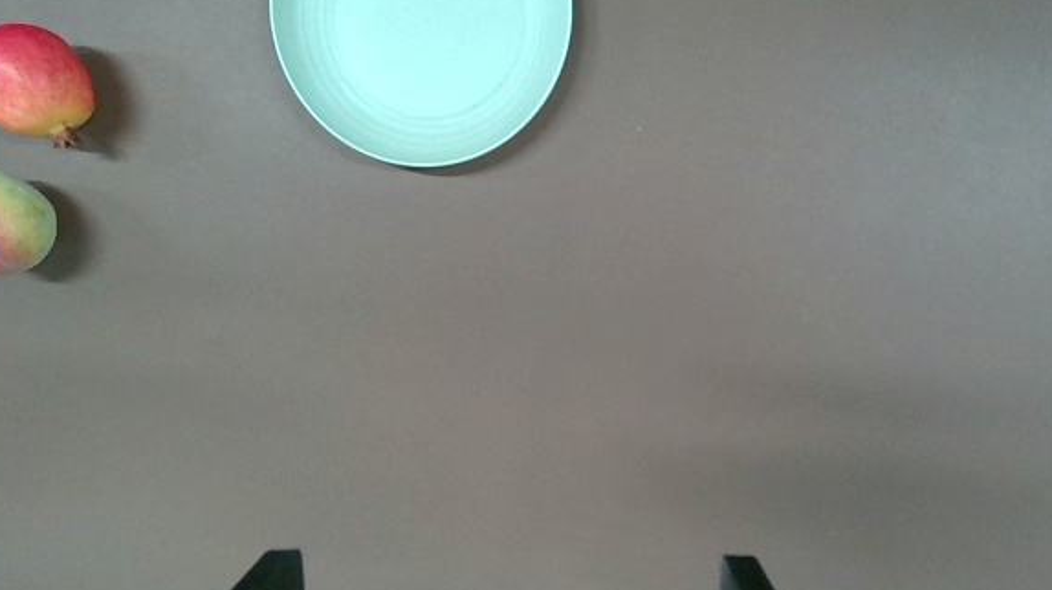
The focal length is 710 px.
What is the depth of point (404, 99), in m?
0.56
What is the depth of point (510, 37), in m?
0.55
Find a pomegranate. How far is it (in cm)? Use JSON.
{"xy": [33, 85], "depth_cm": 51.0}
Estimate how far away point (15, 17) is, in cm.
56.4
